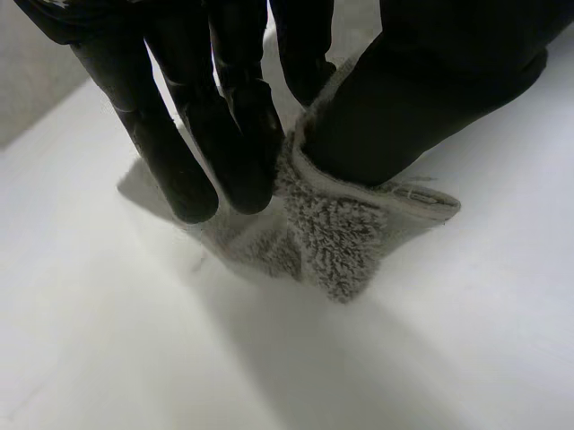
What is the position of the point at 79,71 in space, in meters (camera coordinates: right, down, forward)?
(-0.386, -0.273, 0.647)

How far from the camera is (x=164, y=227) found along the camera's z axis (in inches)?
12.82

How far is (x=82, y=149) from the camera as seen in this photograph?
503mm

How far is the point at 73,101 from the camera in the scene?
2.047 feet

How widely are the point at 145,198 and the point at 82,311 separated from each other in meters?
0.121

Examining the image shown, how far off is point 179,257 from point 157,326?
5.8cm

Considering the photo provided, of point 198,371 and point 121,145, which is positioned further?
point 121,145

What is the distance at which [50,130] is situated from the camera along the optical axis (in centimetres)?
58.9

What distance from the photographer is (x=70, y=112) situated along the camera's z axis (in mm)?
602

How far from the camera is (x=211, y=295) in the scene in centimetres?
26.5

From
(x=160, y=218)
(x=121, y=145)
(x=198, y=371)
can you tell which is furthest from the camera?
(x=121, y=145)

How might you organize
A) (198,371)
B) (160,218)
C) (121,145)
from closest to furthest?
(198,371), (160,218), (121,145)

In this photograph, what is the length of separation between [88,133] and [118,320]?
0.357 meters

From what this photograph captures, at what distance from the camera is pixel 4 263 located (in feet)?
1.339

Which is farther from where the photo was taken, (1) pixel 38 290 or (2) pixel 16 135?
(2) pixel 16 135

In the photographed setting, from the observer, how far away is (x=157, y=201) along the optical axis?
0.351 meters

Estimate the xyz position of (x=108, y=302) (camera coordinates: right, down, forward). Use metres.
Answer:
(-0.156, 0.073, 0.304)

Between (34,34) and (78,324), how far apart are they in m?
0.548

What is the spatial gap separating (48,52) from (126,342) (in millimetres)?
589

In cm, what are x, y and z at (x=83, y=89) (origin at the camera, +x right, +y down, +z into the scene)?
(-37.3, -23.6, 63.8)

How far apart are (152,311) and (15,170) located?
17.64 inches

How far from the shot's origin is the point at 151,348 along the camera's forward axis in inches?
10.26

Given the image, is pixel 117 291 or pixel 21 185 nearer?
pixel 117 291
